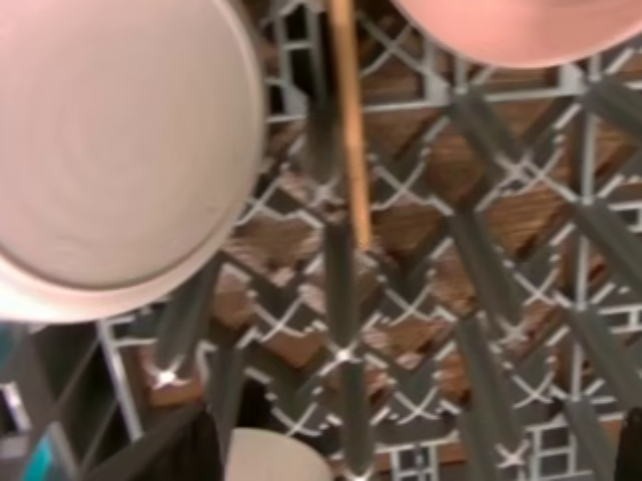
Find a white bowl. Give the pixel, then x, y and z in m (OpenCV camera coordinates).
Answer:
(46,86), at (-0.057, -0.032, 0.143)

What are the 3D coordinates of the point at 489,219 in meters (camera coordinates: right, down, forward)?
(0.073, -0.009, 0.270)

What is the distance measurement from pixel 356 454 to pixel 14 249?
0.13 m

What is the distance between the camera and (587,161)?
0.813ft

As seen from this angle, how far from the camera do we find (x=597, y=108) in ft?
0.74

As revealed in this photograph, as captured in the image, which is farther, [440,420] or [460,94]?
[440,420]

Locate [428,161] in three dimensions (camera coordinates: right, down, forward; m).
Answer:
(0.044, -0.032, 0.257)

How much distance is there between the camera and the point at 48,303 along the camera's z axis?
155mm

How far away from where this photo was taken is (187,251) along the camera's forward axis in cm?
17.9

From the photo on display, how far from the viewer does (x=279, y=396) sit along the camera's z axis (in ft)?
0.97

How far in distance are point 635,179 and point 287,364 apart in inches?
6.84

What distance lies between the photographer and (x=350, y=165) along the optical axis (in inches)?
8.72

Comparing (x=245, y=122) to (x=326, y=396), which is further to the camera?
(x=326, y=396)

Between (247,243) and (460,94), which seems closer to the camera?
(460,94)

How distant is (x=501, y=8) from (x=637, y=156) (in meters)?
0.15

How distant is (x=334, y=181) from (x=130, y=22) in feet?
0.38

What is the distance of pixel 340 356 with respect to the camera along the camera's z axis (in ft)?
0.65

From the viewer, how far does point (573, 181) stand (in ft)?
0.84
